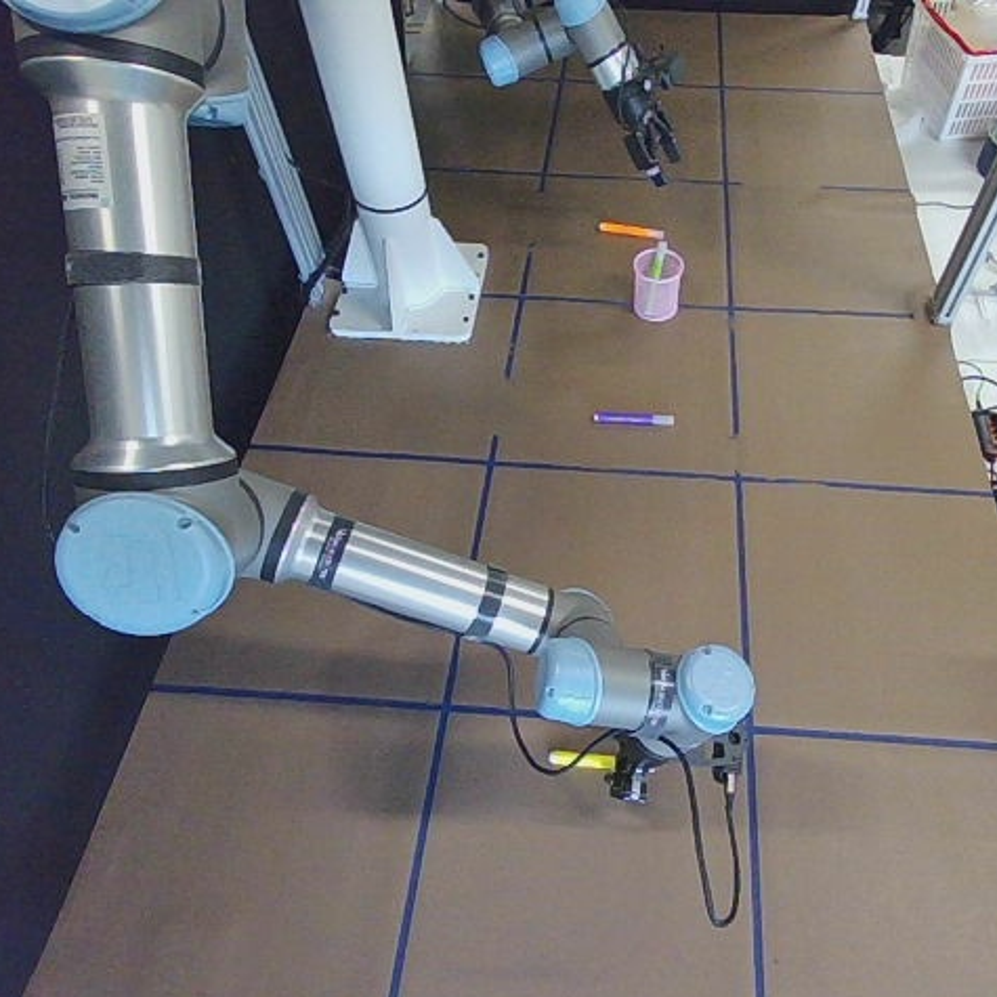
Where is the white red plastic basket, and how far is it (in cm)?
(972, 66), 179.3 cm
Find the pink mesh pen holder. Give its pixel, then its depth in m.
(655, 282), 1.455 m
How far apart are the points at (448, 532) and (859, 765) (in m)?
0.659
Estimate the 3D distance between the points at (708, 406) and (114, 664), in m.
0.999
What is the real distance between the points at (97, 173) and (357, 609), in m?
0.688
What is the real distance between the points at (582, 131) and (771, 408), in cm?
91.9
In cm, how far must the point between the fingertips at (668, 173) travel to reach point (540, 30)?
30.7
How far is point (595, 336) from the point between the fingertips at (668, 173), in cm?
30.9
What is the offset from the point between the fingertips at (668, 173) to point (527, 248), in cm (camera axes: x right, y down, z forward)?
-26.3, 6.5, 21.3
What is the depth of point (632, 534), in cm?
118.1
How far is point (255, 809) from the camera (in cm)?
95.1
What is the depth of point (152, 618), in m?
0.583
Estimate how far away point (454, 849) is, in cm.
92.8
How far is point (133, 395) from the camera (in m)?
0.568
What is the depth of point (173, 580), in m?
0.576
